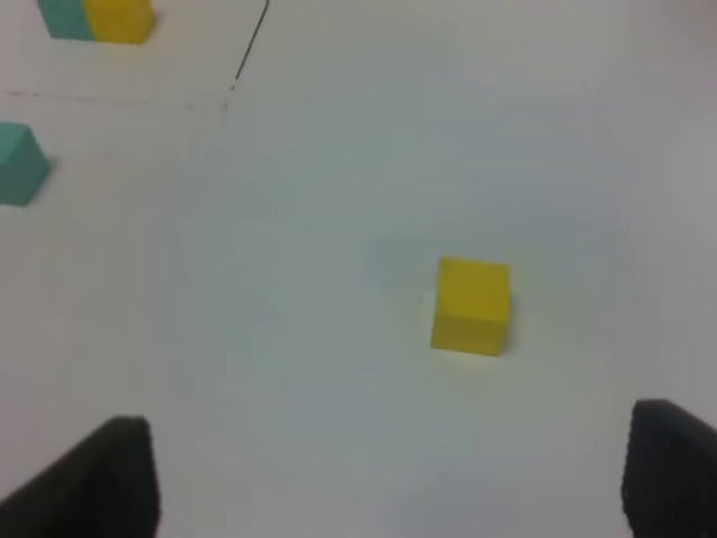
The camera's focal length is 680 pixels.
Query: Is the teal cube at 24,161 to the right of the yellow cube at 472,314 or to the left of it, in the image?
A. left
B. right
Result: A.
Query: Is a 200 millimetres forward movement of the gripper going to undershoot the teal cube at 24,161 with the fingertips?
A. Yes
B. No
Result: A.
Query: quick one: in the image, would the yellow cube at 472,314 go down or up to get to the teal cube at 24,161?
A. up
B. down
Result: A.
